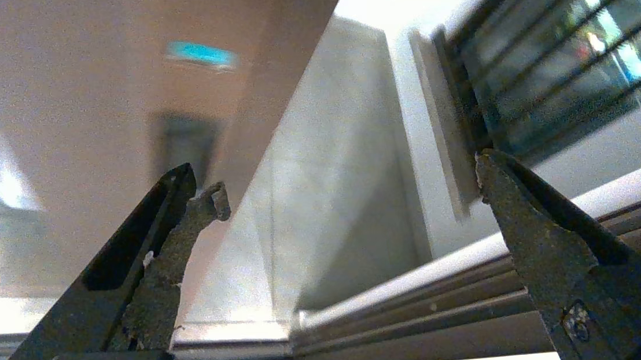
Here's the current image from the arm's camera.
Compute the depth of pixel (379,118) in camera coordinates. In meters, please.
1.616 meters
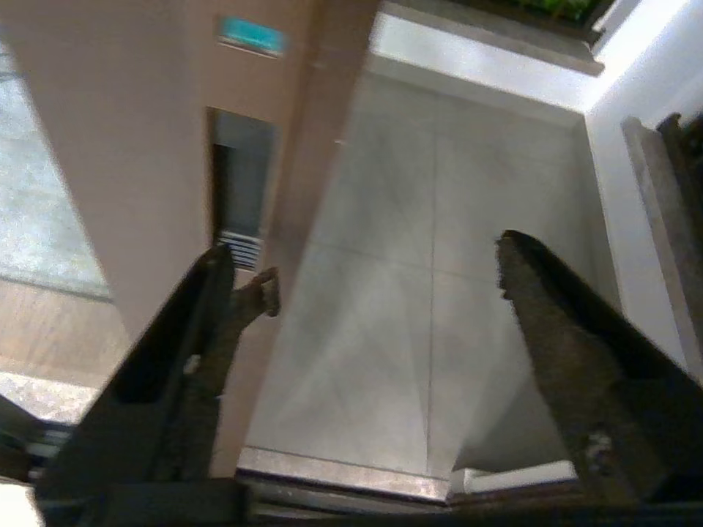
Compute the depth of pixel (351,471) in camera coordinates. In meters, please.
1.140 meters
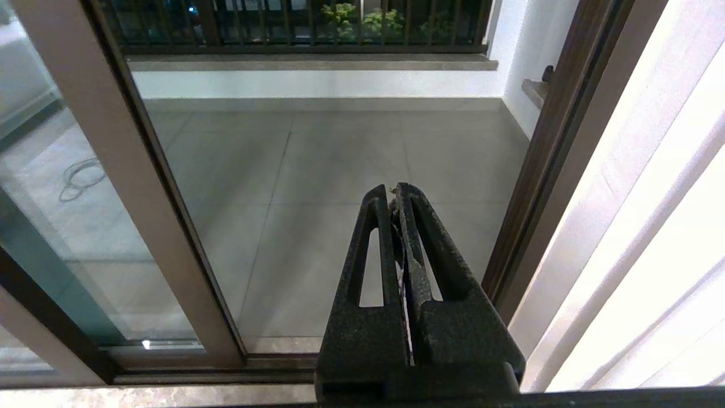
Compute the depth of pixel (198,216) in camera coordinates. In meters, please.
1.401 meters
